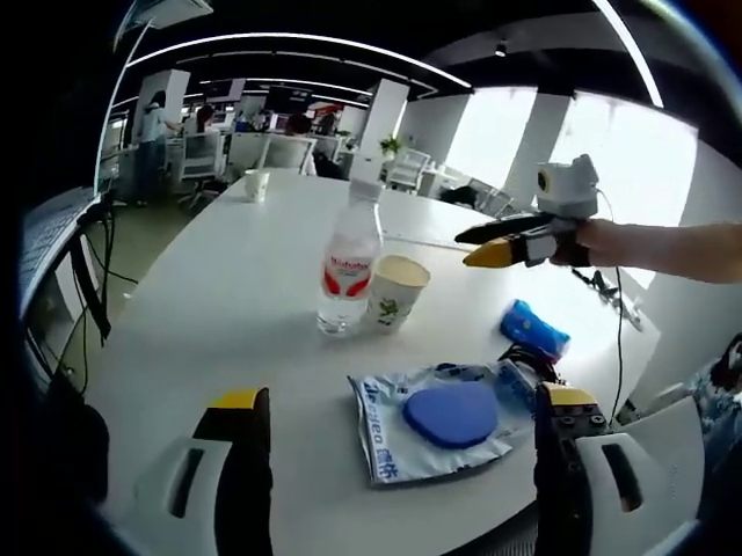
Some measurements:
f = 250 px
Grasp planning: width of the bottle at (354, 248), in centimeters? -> Maybe 4.7 centimeters.
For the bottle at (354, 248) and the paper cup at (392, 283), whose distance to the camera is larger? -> The paper cup is further.
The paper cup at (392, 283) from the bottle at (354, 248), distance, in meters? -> roughly 0.066 meters
